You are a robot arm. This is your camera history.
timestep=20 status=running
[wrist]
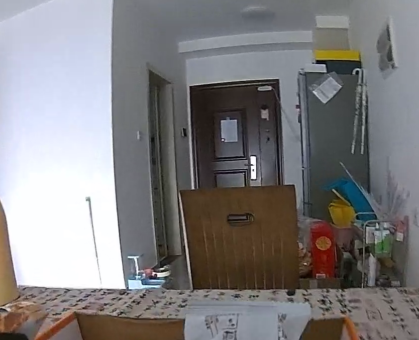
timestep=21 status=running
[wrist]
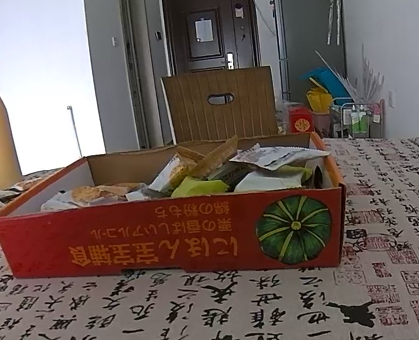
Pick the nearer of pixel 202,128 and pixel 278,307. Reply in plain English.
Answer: Pixel 278,307 sits closer.
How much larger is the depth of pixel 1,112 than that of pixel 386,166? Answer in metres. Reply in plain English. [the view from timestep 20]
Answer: It's 0.75 metres farther away.
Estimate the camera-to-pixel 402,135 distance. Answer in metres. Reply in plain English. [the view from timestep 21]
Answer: 1.69 metres or so.
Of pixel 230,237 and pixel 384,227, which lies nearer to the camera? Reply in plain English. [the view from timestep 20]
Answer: Pixel 230,237 is closer to the camera.
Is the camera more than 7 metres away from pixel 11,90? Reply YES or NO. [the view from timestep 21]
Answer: NO
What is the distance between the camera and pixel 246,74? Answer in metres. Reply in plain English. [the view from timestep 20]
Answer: Estimated at 4.81 metres.
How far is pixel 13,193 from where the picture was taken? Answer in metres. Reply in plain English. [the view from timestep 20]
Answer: Somewhere near 3.04 metres.
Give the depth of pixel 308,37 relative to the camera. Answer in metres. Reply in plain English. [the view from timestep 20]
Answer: Estimated at 4.29 metres.
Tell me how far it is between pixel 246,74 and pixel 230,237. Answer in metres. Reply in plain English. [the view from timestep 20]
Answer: They're about 3.91 metres apart.
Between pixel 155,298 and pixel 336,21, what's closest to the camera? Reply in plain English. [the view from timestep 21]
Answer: Closer: pixel 155,298
